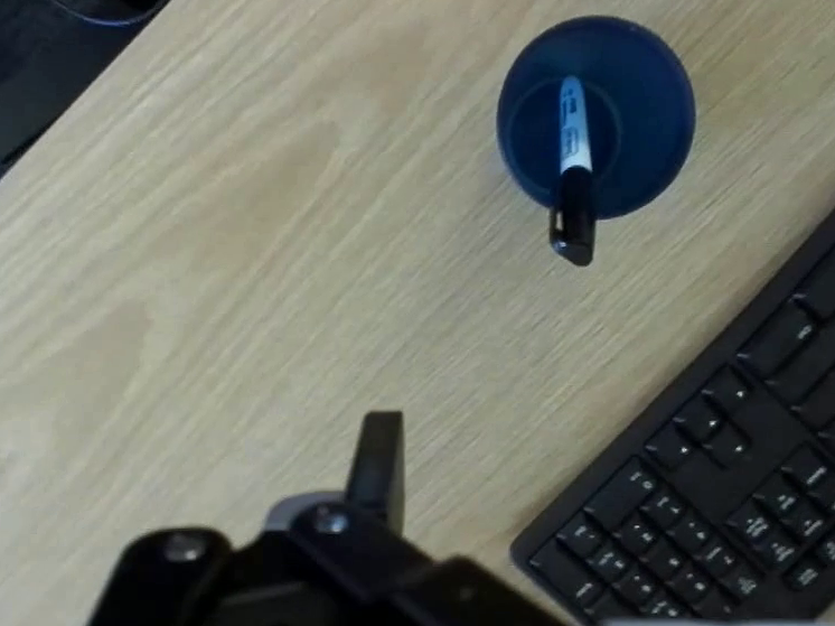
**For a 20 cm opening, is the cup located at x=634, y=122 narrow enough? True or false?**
true

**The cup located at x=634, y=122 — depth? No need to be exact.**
31 cm

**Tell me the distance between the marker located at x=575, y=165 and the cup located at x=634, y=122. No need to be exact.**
3 cm

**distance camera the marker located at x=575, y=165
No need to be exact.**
30 cm

